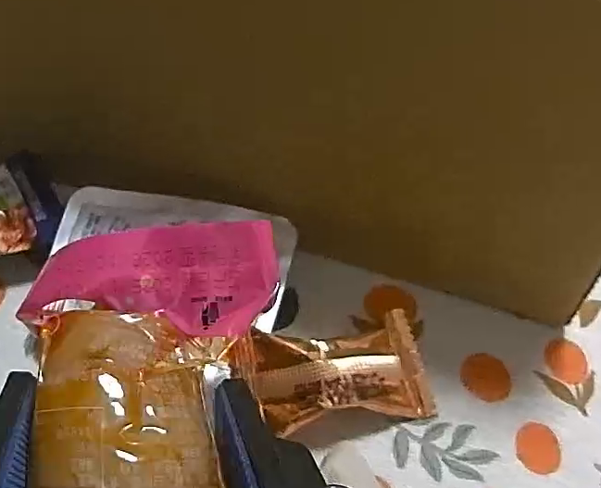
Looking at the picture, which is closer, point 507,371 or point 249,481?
point 249,481

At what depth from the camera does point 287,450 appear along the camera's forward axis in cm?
9.5

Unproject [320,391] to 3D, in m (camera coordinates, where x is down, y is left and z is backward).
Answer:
(0.040, -0.007, -0.154)

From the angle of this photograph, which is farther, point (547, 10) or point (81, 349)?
point (547, 10)

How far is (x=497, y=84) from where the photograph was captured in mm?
155

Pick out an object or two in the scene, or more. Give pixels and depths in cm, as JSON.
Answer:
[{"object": "golden wrapper", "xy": [343, 380], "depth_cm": 15.7}, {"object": "tall open cardboard box", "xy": [279, 109], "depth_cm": 18.1}]

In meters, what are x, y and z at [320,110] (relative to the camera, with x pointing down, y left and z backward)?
(-0.041, -0.008, -0.177)

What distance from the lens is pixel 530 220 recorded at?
18.3cm

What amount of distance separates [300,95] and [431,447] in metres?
0.115

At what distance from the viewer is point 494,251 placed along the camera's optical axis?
19.5 centimetres

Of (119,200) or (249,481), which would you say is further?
(119,200)

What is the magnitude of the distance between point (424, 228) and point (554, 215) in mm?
47

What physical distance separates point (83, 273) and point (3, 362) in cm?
7.6

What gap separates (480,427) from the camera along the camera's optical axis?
0.569 feet

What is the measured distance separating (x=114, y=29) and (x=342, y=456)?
0.153 meters

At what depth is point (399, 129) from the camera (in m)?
0.174

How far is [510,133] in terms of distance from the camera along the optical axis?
164 millimetres

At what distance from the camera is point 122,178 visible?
221 mm
